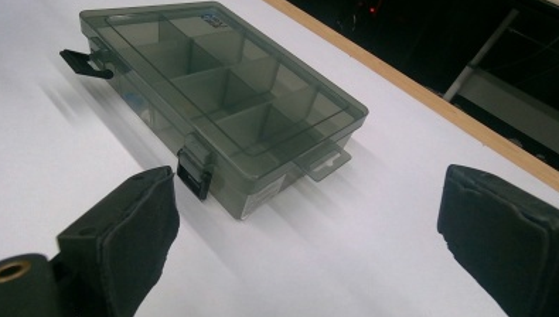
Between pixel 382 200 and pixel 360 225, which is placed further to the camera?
pixel 382 200

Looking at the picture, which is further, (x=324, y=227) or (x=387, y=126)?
(x=387, y=126)

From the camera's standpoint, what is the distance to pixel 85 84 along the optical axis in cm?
24.8

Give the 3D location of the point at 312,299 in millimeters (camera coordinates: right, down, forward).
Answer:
(19, 81, 176)

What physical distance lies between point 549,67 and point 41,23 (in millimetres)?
1836

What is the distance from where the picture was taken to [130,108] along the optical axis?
0.787 ft

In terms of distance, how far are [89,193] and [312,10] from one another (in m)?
1.502

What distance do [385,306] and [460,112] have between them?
363 millimetres

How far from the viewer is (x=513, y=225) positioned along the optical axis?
6.8cm

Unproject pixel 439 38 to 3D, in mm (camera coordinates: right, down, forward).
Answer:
(898, -672, 1716)

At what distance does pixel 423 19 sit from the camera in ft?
4.564

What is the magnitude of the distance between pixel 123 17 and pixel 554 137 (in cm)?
170.9

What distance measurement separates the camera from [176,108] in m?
0.187

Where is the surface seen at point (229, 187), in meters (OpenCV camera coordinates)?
(-0.029, 0.017, 0.183)

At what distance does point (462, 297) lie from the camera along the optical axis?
0.202 m

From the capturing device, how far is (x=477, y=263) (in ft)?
0.258

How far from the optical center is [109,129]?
223 mm

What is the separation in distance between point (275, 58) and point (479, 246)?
9.23 inches

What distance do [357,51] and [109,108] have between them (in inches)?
15.19

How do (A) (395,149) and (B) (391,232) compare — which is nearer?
(B) (391,232)

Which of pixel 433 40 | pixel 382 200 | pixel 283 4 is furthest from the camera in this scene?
pixel 433 40

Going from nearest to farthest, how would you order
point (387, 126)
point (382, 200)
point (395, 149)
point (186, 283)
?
point (186, 283)
point (382, 200)
point (395, 149)
point (387, 126)

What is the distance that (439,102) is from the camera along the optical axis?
1.463 ft
